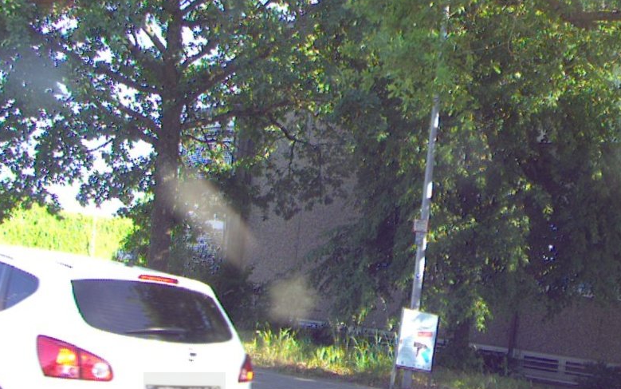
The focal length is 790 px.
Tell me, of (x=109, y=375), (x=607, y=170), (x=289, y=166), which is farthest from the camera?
(x=289, y=166)

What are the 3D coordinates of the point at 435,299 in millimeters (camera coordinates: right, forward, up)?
(2230, 13761, -1782)

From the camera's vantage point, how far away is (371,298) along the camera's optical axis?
1386cm

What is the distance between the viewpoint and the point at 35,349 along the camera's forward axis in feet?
14.9

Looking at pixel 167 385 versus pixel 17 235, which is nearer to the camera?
pixel 167 385

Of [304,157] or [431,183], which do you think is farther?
[304,157]

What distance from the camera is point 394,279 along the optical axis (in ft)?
46.0

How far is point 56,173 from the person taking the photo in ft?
74.3

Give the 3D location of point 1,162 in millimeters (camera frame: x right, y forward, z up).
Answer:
(-6908, 18770, 613)

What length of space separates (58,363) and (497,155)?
11.1 meters

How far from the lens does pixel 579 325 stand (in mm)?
19071

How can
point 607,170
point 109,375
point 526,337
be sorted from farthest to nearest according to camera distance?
point 526,337 > point 607,170 > point 109,375

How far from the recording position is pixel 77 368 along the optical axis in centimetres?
435

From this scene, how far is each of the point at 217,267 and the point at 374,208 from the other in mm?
5009

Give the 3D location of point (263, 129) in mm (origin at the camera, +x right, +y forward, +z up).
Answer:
(-1309, 23704, 1790)

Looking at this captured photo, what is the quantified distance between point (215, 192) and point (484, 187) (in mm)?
11065

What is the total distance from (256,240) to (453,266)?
12.6 meters

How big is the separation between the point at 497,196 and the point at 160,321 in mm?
10307

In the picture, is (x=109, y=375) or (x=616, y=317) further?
(x=616, y=317)

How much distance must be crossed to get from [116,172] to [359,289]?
29.6 ft

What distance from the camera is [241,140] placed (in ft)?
77.2

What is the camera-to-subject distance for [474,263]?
45.5ft

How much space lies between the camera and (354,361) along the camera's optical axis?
13.6 m
